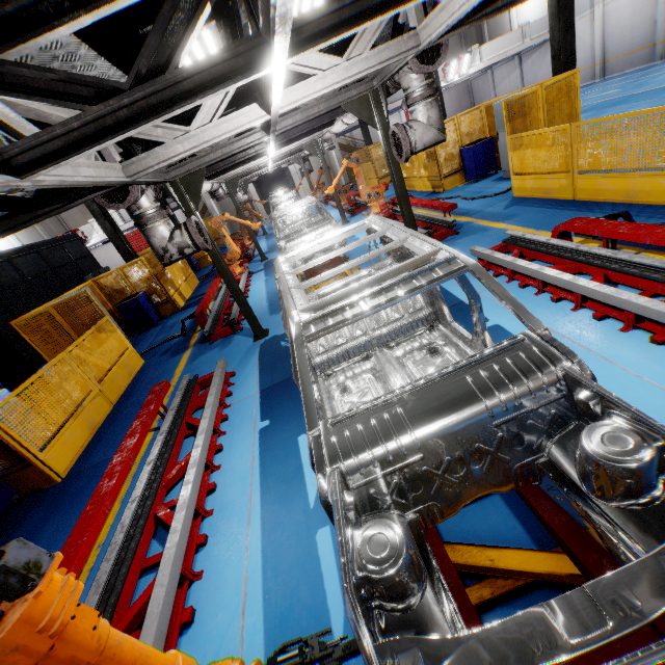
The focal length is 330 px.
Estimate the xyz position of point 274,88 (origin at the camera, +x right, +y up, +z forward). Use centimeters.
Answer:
(-50, 211, 288)

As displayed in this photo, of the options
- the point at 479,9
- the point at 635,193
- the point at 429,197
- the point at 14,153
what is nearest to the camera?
the point at 14,153

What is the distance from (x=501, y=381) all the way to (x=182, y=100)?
9.18ft

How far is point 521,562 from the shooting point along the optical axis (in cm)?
212

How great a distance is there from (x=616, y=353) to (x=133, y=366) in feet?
31.3

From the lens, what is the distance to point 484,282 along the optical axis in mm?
2234

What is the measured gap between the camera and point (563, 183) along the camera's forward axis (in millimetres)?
7293

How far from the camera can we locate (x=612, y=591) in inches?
50.6

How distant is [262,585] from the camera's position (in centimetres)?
279

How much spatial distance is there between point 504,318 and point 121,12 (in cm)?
501

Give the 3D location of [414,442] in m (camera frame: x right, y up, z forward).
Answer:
(0.48, -0.64, 1.95)

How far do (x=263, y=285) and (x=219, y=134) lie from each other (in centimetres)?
710

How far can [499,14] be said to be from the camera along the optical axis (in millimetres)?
4102

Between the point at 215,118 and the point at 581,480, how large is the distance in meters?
4.88

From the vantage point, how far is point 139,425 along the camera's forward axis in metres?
4.70

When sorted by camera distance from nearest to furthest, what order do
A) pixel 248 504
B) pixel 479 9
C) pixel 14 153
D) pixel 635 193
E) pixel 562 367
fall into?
pixel 562 367, pixel 14 153, pixel 248 504, pixel 479 9, pixel 635 193

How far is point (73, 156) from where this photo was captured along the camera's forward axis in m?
2.30

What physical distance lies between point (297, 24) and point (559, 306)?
13.9ft

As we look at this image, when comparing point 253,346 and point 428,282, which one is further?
point 253,346

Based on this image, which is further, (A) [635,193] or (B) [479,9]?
(A) [635,193]

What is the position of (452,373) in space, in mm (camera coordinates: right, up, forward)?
(759, -260, 2104)

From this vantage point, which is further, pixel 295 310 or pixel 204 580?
pixel 204 580

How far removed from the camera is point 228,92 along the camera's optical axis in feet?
12.9
